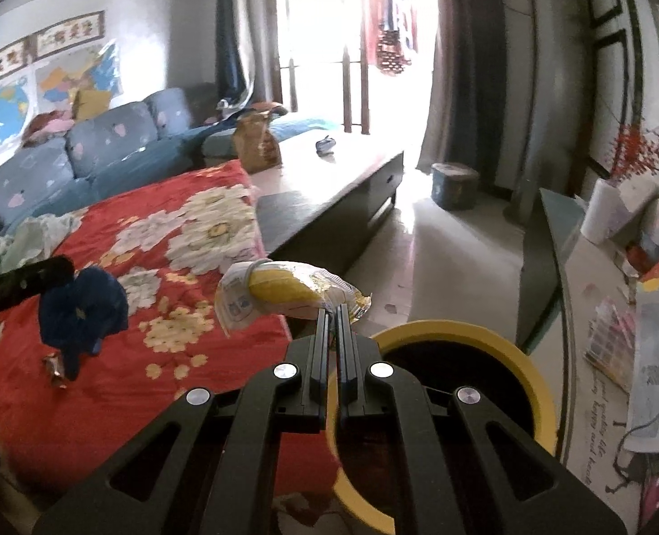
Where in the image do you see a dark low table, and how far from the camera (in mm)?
(343, 190), 912 mm

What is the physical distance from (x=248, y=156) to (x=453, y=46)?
148.9 centimetres

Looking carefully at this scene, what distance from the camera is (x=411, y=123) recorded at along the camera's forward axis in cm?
231.9

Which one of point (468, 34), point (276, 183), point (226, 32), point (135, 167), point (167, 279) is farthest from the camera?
point (226, 32)

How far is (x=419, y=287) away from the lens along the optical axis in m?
1.141

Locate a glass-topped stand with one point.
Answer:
[554, 235]

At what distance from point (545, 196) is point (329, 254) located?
0.914m

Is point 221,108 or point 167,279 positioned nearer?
point 167,279

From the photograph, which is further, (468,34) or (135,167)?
(135,167)

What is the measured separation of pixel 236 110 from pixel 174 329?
2.639 m

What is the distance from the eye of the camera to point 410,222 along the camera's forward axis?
1566 mm

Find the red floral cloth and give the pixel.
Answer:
(117, 370)

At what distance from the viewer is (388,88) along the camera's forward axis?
236.7 centimetres

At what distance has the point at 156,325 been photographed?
0.880ft

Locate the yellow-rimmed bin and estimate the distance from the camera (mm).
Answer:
(527, 370), 260 mm

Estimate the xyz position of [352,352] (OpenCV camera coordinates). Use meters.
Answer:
(0.008, 0.029, 0.091)

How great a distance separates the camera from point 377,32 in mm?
1959

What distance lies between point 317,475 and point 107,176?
2.243 m

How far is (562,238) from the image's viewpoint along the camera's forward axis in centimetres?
61.8

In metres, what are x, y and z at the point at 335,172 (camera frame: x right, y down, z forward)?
(0.023, -0.372, 1.049)

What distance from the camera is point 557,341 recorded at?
43.9 centimetres

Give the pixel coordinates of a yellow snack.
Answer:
[279, 292]

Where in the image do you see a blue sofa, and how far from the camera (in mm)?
(104, 150), 1733 mm
